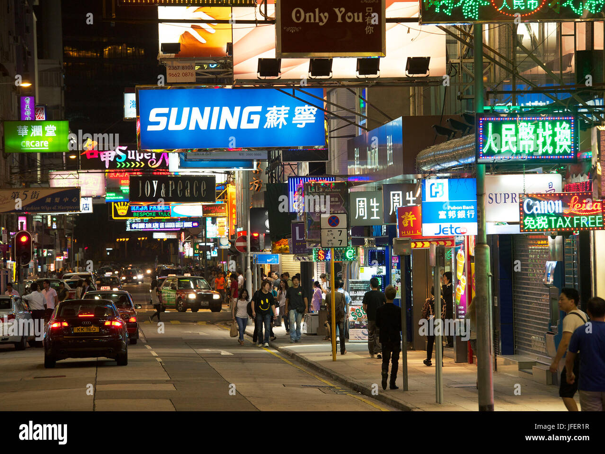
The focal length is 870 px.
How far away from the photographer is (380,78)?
22527 mm

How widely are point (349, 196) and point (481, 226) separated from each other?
1121cm

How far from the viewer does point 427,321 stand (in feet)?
66.1

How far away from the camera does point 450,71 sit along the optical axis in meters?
23.1

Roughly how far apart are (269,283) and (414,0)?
902 cm

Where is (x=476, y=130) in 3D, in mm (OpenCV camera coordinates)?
(2309, -1277, 11496)

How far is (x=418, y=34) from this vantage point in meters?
22.9

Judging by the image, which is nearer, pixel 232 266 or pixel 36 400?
pixel 36 400

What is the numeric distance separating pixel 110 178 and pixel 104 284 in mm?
8083

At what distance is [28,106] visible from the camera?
188 feet

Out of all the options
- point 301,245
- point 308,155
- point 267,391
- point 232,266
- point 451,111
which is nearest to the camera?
point 267,391

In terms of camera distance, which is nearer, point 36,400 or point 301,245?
point 36,400

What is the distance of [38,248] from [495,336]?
63859mm

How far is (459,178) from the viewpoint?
1485 cm

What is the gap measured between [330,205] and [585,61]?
9.10 metres

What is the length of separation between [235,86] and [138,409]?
42.3 feet

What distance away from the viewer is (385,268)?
26058mm

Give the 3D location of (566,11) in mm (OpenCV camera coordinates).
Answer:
(3135, -2559, 10299)

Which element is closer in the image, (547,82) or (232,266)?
(547,82)

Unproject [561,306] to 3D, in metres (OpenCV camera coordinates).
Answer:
(3.10, 0.95, 10.42)

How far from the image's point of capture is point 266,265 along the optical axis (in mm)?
51723

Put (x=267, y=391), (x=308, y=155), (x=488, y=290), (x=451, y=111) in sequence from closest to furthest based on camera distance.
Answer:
(x=488, y=290) < (x=267, y=391) < (x=451, y=111) < (x=308, y=155)

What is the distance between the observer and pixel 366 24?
1224 centimetres
